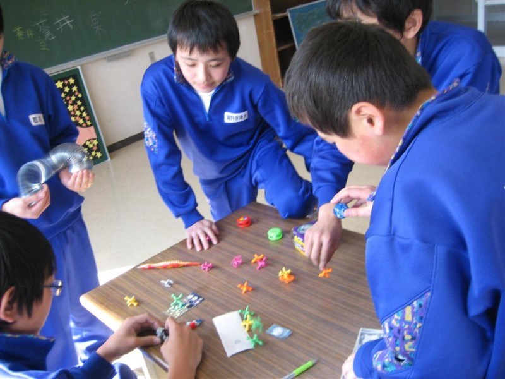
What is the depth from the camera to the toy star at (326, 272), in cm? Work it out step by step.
Edges: (318, 276), (332, 268)
True size parallel to the image plane ≈ 3.8 cm
Size in pixels = √((332 - 318)² + (276 - 268)²) = 16 px
Focal length ≈ 480 px
Distance from the camera = focal length · true size / size in pixels = 480 · 3.8 / 16 = 114.0 cm
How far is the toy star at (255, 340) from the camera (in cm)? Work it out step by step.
Edges: (253, 333), (261, 345)
True size parallel to the image plane ≈ 2.9 cm
Size in pixels = √((261 - 253)² + (345 - 333)²) = 14 px
Distance from the camera = focal length · true size / size in pixels = 480 · 2.9 / 14 = 99.4 cm
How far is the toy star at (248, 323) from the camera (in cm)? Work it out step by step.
Edges: (247, 314), (247, 331)
True size parallel to the image plane ≈ 3.6 cm
Size in pixels = 331 - 314 = 17 px
Distance from the camera = focal length · true size / size in pixels = 480 · 3.6 / 17 = 101.6 cm
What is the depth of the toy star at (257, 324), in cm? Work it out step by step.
Edges: (257, 316), (257, 330)
True size parallel to the image plane ≈ 3.1 cm
Size in pixels = 330 - 316 = 14 px
Distance from the camera = focal length · true size / size in pixels = 480 · 3.1 / 14 = 106.3 cm
